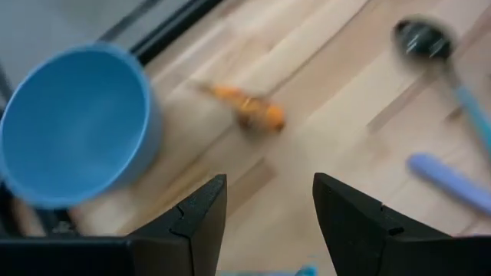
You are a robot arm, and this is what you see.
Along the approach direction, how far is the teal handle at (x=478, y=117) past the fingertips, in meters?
0.129 meters
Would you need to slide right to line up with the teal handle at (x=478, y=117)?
yes
